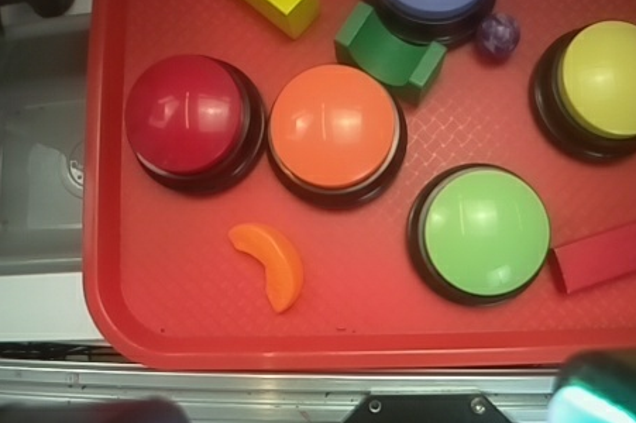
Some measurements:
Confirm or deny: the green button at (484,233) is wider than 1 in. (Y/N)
Y

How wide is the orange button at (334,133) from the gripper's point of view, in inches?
around 2.8 in

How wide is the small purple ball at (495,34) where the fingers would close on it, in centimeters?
around 2.5 cm

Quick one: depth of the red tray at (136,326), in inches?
around 11.0 in

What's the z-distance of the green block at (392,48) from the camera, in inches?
around 11.0 in

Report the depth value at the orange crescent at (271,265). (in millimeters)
around 275 mm

